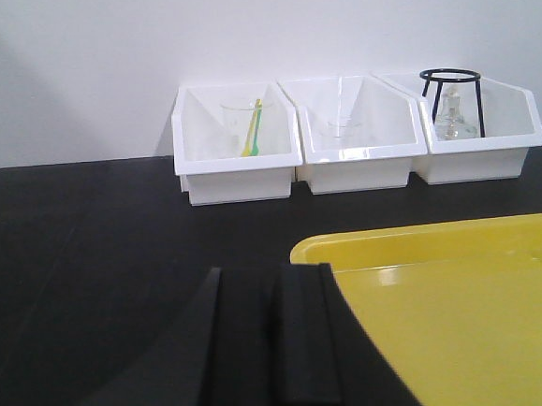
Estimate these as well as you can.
Range to point (x=139, y=233), in millimetres? No need to be exact. Tell me briefly.
It's about 530 mm away.
Which is more close to camera, point (x=377, y=237) or point (x=378, y=203)? Tell me briefly.
Point (x=377, y=237), by the look of it.
Judging from the image, how far is point (x=378, y=203) from point (x=263, y=145), in millimetres? No need to be exact. Tell me briefly.
196 mm
Depth reading at point (x=263, y=145), in millimetres? No need to be exact. Tell me briefly.
Maybe 676 mm.
Let me check the distance from point (x=139, y=233) to point (x=377, y=237). (in millimetres) No need to be exact. Tell me briefly.
Best guess: 266 mm.
What is the distance between the camera and point (x=330, y=73), in millimetres? No need to be exact. Tell me briefly.
Its depth is about 750 mm.
Which is the closer of the two, point (x=274, y=348) or point (x=448, y=355)? Tell me briefly.
Point (x=274, y=348), by the look of it.
